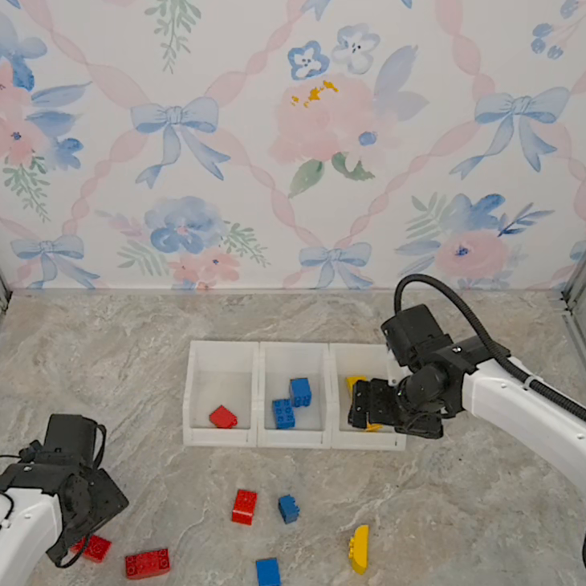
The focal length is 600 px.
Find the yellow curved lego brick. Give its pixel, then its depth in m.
(360, 543), 0.876 m
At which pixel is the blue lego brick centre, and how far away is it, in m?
(270, 572), 0.873 m
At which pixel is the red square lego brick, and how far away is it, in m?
(245, 500), 0.931 m
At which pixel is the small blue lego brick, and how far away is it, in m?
(288, 507), 0.928 m
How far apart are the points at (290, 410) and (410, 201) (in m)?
0.447
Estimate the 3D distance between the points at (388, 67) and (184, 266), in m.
0.529
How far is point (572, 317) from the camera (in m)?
1.243
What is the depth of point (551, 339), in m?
1.164
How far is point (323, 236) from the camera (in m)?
1.166
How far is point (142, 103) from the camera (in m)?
0.961
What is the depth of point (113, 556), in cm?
88.8
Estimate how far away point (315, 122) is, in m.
0.990
